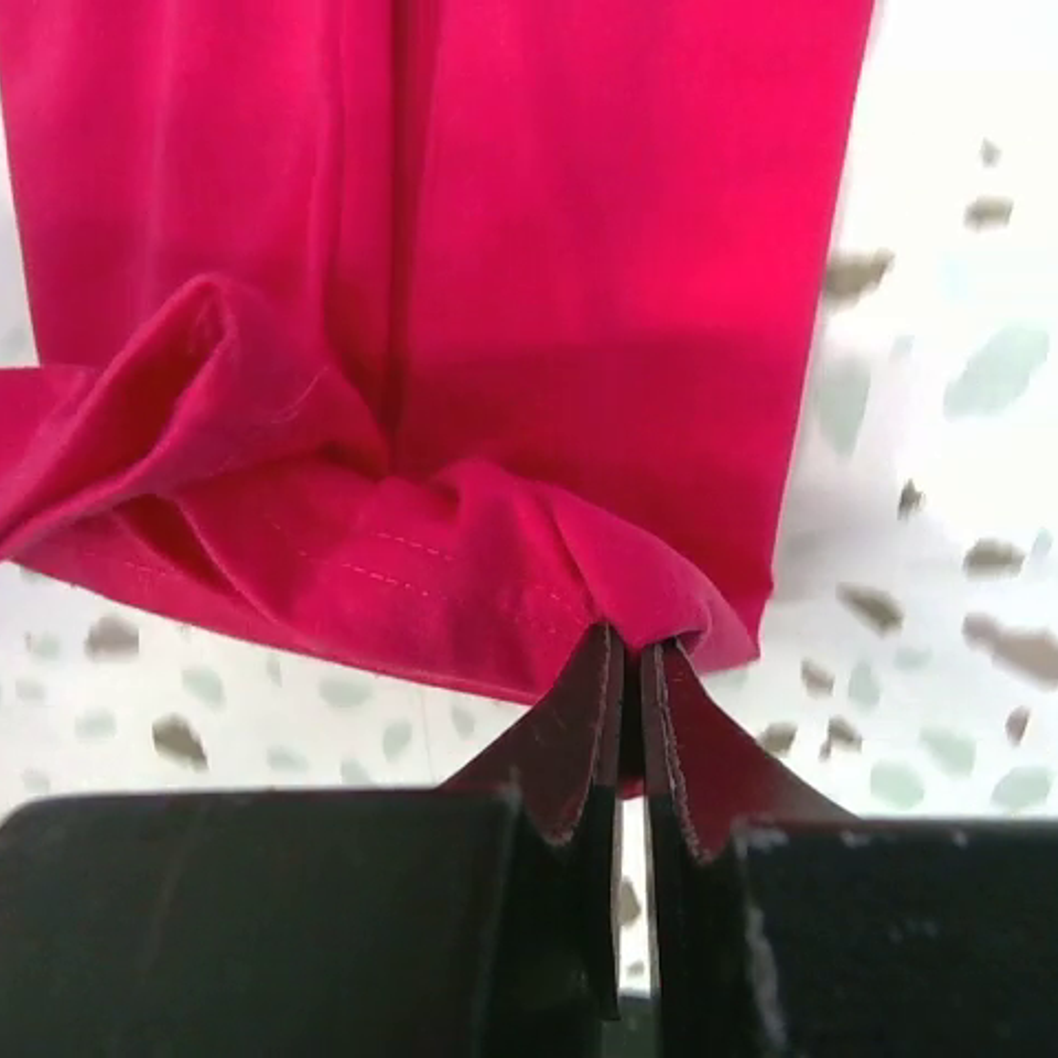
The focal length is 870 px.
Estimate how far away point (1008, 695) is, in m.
0.221
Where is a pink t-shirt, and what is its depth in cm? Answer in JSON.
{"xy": [470, 287], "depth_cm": 20.7}
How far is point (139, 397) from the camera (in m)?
0.159
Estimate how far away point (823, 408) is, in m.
0.207
